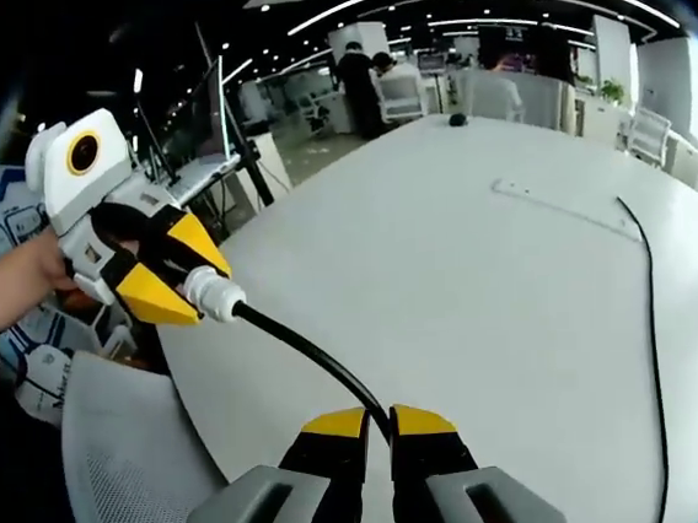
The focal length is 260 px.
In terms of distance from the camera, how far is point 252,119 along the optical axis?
4.416 m

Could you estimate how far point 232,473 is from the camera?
0.178 metres

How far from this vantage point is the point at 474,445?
151 millimetres

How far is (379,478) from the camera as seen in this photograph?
154 mm

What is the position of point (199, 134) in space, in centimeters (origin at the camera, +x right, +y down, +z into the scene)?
(-42.3, -36.1, 57.9)

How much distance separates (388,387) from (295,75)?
5503 mm

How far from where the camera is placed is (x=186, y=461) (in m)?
0.189

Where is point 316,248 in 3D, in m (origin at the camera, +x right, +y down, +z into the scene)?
(-0.051, -0.021, 0.408)

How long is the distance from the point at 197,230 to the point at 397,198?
0.386 m

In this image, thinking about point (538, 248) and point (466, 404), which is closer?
point (466, 404)

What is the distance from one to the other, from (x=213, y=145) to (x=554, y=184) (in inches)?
29.17

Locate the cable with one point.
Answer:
(312, 351)

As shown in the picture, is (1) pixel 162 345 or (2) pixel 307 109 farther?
(2) pixel 307 109

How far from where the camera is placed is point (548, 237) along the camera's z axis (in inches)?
11.29

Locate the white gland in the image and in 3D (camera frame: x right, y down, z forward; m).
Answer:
[215,296], at (-0.060, 0.015, 0.105)

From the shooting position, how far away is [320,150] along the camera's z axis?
3442 millimetres

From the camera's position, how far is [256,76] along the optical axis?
13.165ft

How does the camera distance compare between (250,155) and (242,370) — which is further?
(250,155)

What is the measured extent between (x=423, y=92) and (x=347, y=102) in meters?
1.456
